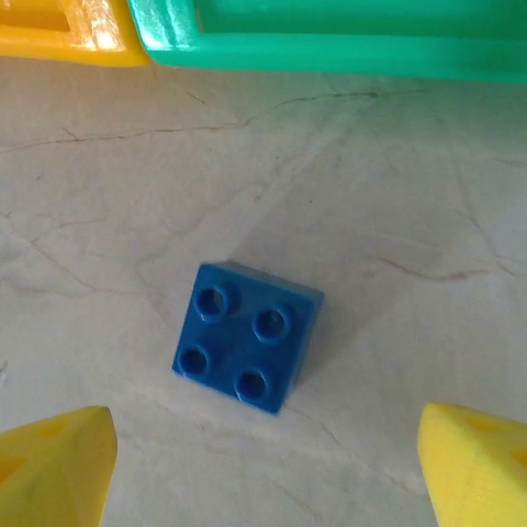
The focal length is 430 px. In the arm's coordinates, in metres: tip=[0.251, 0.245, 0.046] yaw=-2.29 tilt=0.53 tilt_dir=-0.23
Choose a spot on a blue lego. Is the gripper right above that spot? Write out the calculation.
Blue lego: pixel (249, 318)
Spot straight below the gripper: (281, 405)
Gap right in the image ≈ -0.007 m
Gap up in the image ≈ 0.022 m
Image right, in the arm's axes = (cos(yaw), sin(yaw)) = (cos(-2.29), sin(-2.29)) = (-0.659, -0.752)
Image up, in the arm's axes = (-sin(yaw), cos(yaw)) = (0.752, -0.659)
Move = gap right × image right + gap up × image up = -0.007 × (-0.659, -0.752) + 0.022 × (0.752, -0.659) = (0.021, -0.009) m
New position = tip + move = (0.251, 0.245) + (0.021, -0.009) = (0.272, 0.236) m
Length of the move = √(0.021² + (-0.009)²) = 0.023 m
Lined up (within 0.02 m)? 0.023 ≥ 0.02, so no
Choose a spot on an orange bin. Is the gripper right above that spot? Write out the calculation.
Orange bin: pixel (91, 32)
Spot straight below the gripper: (281, 405)
Gap right in the image ≈ -0.037 m
Gap up in the image ≈ 0.088 m
Image right, in the arm's axes = (cos(yaw), sin(yaw)) = (cos(-2.29), sin(-2.29)) = (-0.659, -0.752)
Image up, in the arm's axes = (-sin(yaw), cos(yaw)) = (0.752, -0.659)
Move = gap right × image right + gap up × image up = -0.037 × (-0.659, -0.752) + 0.088 × (0.752, -0.659) = (0.091, -0.030) m
New position = tip + move = (0.251, 0.245) + (0.091, -0.030) = (0.342, 0.215) m
Length of the move = √(0.091² + (-0.030)²) = 0.096 m
Lined up (within 0.02 m)? 0.096 ≥ 0.02, so no
